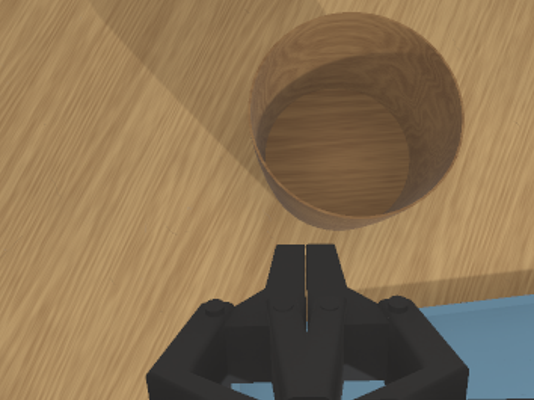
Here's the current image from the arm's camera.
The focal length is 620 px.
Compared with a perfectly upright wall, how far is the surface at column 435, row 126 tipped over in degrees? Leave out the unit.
5
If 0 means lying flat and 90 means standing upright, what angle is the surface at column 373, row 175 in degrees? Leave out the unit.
0
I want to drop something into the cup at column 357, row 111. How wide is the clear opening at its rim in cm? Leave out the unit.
9.2
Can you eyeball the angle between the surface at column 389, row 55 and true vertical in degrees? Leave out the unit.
4
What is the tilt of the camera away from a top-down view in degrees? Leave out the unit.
11
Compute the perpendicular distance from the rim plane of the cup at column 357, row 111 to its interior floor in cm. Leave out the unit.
7.6
